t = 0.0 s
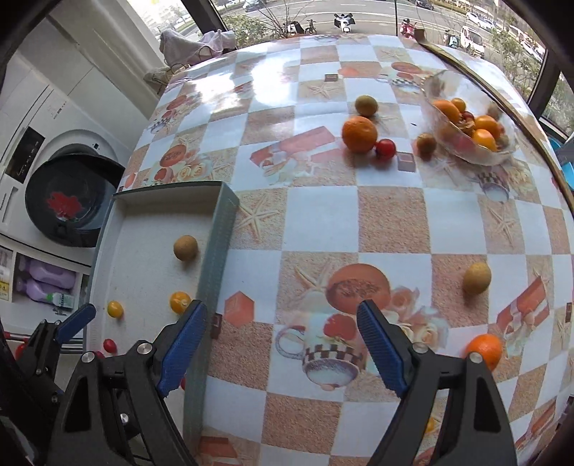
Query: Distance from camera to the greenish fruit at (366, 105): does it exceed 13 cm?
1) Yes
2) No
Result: 1
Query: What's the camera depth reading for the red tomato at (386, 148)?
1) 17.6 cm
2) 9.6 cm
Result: 1
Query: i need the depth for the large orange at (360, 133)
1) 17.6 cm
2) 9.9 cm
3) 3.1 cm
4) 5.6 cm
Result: 1
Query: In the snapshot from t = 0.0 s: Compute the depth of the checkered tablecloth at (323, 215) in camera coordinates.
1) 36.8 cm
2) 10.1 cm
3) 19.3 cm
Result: 3
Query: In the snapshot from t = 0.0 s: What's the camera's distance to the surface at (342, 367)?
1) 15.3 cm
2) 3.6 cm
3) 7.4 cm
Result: 1
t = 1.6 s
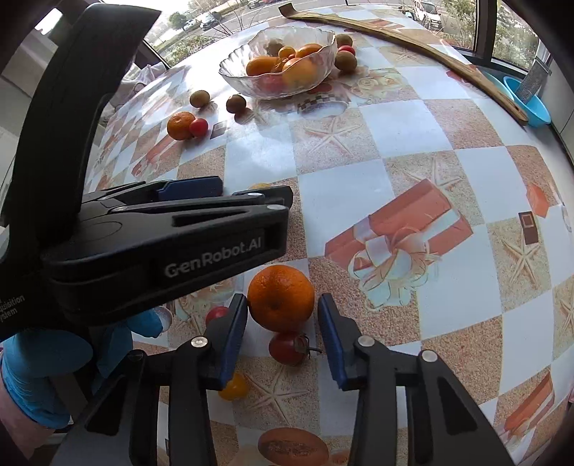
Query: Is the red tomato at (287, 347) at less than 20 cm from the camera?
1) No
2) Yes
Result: 2
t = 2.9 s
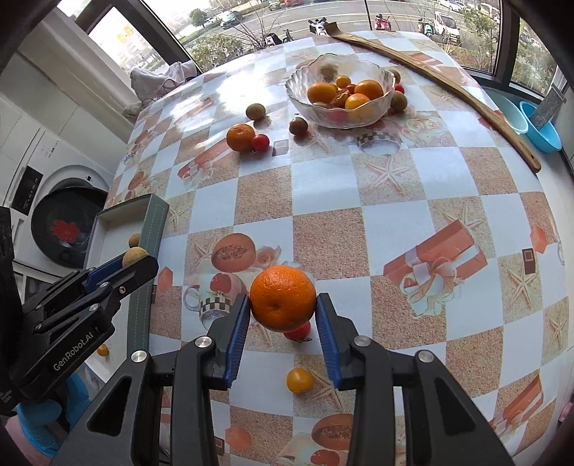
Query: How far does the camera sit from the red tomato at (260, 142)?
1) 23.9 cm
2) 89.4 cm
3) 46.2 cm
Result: 1
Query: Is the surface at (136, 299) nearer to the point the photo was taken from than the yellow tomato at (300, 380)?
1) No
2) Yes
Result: 1
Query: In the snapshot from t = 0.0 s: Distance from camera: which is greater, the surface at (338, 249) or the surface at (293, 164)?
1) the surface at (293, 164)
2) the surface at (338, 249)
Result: 1
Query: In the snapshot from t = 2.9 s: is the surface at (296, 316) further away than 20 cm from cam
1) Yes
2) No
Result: 2
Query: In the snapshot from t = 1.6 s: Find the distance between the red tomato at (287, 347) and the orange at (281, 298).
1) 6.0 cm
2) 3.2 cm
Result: 2
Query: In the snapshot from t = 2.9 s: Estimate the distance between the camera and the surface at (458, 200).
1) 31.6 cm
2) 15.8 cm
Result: 2
